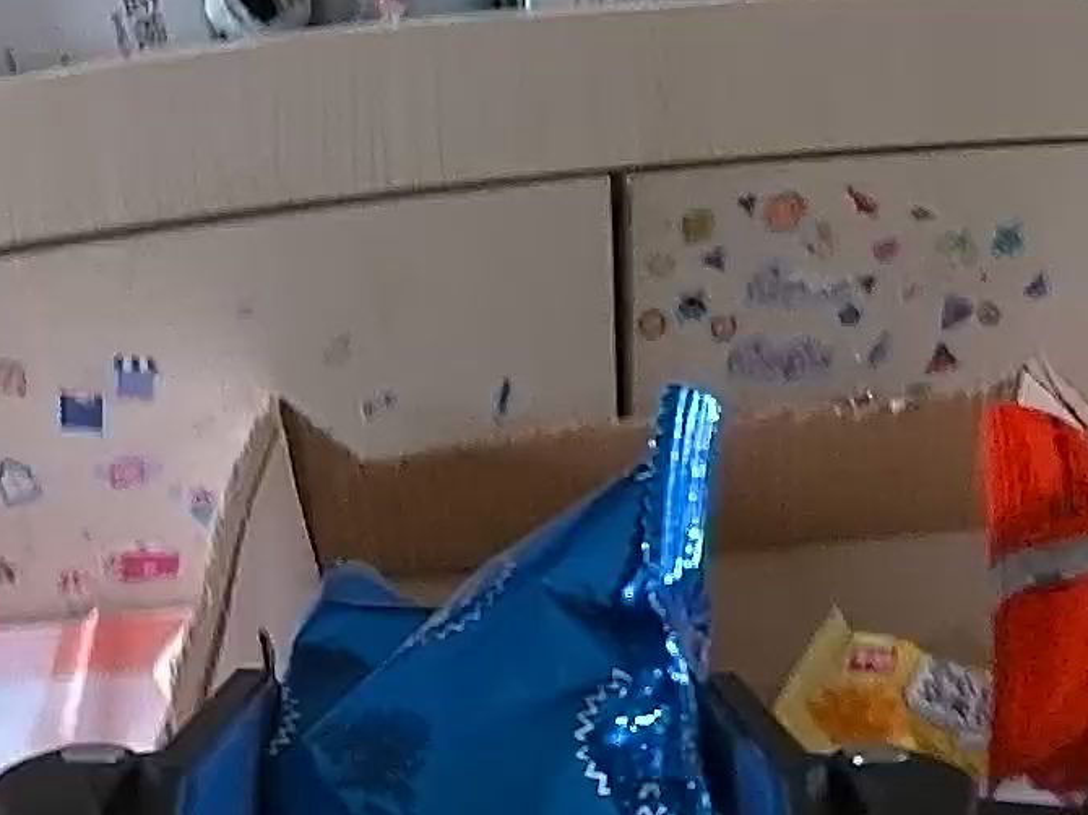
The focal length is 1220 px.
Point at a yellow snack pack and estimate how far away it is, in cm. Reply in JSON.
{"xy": [879, 695], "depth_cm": 34.6}
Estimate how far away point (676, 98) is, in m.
0.403
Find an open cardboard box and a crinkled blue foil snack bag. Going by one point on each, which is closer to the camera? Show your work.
Open cardboard box: at (505, 484), depth ≈ 44.1 cm
Crinkled blue foil snack bag: at (505, 752), depth ≈ 13.1 cm
Comparison: 13.1 < 44.1
Closer to the camera: crinkled blue foil snack bag
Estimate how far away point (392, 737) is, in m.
0.135
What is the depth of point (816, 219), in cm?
43.1
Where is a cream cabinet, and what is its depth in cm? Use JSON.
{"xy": [538, 119], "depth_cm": 40.0}
